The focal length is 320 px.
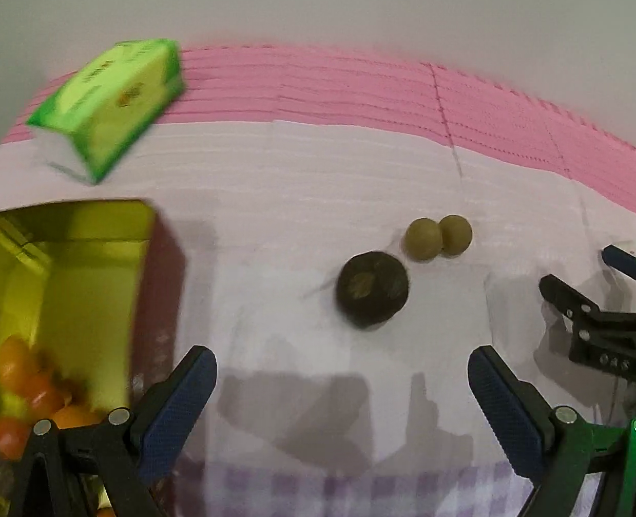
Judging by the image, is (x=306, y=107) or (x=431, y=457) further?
(x=306, y=107)

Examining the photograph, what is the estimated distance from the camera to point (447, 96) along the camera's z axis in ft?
0.93

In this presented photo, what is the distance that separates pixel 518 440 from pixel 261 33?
1.346 feet

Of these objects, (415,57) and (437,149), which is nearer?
(437,149)

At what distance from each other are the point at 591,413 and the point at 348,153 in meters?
0.28

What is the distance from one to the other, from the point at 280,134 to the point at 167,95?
0.13m

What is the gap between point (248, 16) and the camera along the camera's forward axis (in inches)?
10.96

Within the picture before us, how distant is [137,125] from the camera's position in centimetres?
22.9

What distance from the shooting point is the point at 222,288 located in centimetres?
18.2

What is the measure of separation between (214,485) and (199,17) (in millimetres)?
437

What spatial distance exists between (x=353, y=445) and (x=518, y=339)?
0.13m

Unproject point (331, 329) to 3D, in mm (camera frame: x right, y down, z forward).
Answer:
(7, 40, 174)

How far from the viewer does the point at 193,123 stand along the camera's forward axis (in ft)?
0.81

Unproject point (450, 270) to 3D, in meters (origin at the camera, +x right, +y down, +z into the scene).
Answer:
(0.087, 0.008, 0.194)

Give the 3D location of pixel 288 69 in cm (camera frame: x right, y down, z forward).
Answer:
(-3.4, -19.6, 28.7)

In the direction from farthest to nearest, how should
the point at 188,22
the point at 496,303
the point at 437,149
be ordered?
the point at 188,22 > the point at 437,149 > the point at 496,303

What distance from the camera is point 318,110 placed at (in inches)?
10.16

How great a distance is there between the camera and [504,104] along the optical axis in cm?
29.0

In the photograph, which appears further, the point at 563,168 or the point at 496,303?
the point at 563,168

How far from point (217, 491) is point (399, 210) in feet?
0.69

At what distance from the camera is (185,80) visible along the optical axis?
0.856ft

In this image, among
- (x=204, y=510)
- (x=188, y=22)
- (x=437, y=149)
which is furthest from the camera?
(x=188, y=22)

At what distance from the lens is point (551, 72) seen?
0.885ft
